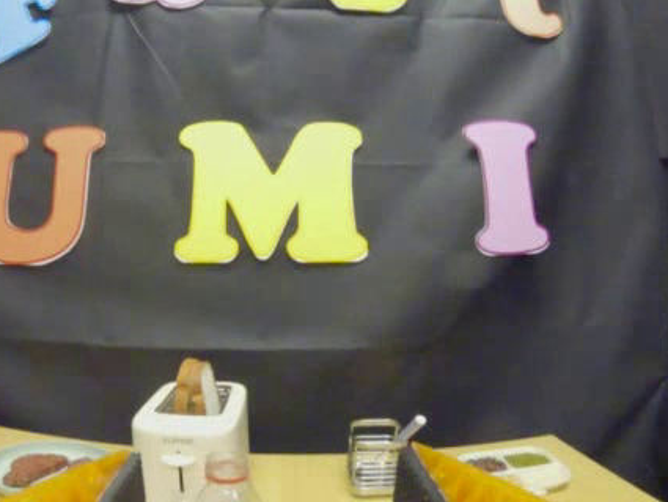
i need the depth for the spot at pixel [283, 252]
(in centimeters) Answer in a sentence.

The depth of the spot at pixel [283, 252] is 90.5 cm.

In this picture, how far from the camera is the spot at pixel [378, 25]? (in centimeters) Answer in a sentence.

The distance between the lens and the spot at pixel [378, 25] is 99.6 cm.

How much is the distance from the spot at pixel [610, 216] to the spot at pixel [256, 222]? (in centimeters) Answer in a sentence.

The real-world distance between the spot at pixel [610, 216] and the spot at pixel [256, 222] is approximately 75.1 cm.

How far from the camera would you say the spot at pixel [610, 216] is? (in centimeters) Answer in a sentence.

The photo places the spot at pixel [610, 216] at a depth of 101.1 cm.

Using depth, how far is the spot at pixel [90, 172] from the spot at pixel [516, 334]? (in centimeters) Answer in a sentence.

Measured point to point, the spot at pixel [90, 172] and the spot at pixel [516, 334] are 88.9 cm apart.

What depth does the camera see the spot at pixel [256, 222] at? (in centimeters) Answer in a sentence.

The distance from the camera to the spot at pixel [256, 222] is 90.6 cm.

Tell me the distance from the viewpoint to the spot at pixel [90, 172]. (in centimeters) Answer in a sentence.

The camera sees the spot at pixel [90, 172] at a depth of 87.9 cm.

